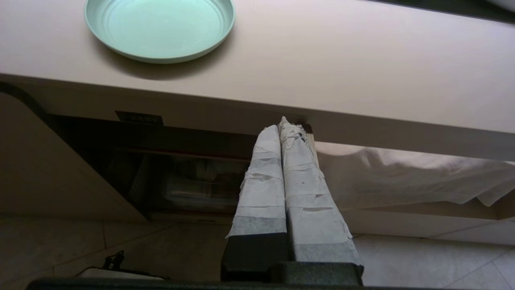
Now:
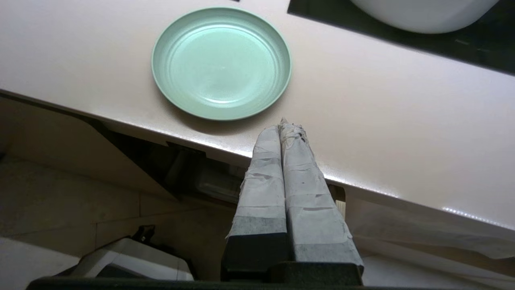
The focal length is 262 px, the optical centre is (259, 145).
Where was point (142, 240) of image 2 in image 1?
[110, 267]
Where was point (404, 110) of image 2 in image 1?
[350, 42]
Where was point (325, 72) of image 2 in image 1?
[269, 18]
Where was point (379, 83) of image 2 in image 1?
[322, 24]
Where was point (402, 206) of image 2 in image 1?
[368, 124]
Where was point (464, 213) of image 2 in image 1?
[424, 118]
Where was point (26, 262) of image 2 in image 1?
out of view
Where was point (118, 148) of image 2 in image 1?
[61, 137]
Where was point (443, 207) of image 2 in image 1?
[405, 115]
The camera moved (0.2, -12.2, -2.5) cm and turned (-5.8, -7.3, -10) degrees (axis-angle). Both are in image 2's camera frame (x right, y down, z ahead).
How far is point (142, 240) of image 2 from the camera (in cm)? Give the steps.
Match in image 1: (110, 267)
Lens distortion: small
Without the rotation = (110, 267) rotated by (5.8, 7.3, 10) degrees = (141, 208)
Shift in y = 208 - 240 = -32 px
Pixels from centre = 208 - 145 = 63 px
Depth = (focal length · move down - pixels from centre · move ahead) / shift = (262 · (-12.2) - 63 · (-2.5)) / (-32) = (-3196.4 - (-157.5)) / (-32) = -3038.9 / (-32) = 95.0 cm
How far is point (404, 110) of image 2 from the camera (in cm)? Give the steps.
Match in image 1: (350, 42)
Lens distortion: small
Without the rotation = (350, 42) rotated by (5.8, 7.3, 10) degrees = (416, 25)
Shift in y = 25 - 110 = -85 px
Pixels from centre = 25 - 145 = -120 px
Depth = (focal length · move down - pixels from centre · move ahead) / shift = (262 · (-12.2) - (-120) · (-2.5)) / (-85) = (-3196.4 - 300) / (-85) = -3496.4 / (-85) = 41.1 cm
